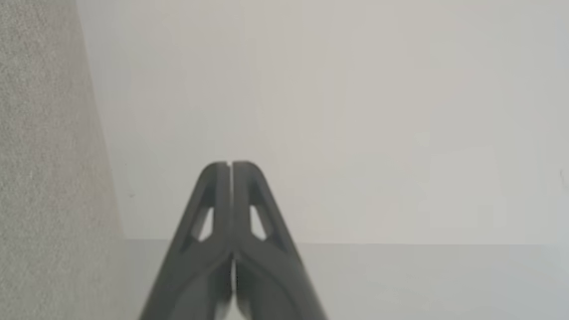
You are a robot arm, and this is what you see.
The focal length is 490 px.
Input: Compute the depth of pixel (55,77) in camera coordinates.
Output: 0.328 m
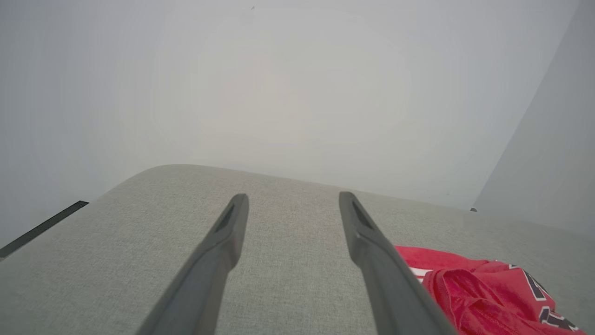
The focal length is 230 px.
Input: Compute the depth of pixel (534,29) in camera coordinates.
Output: 0.513 m
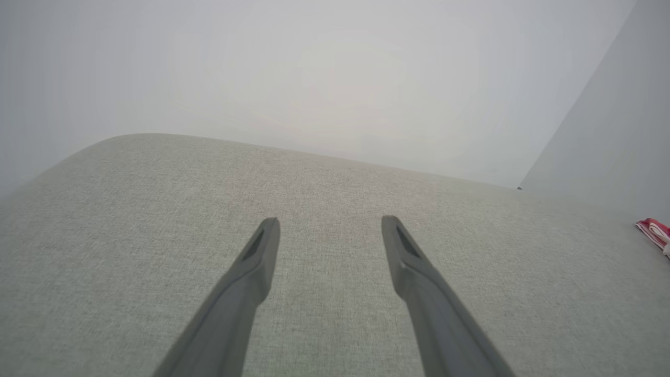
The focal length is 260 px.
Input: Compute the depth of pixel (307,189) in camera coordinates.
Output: 0.309 m
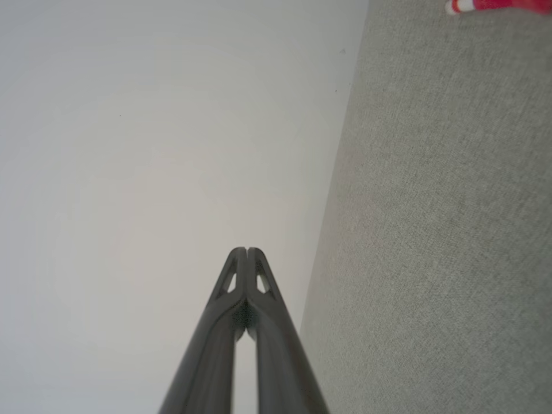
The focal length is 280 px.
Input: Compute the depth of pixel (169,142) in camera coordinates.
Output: 0.554 m
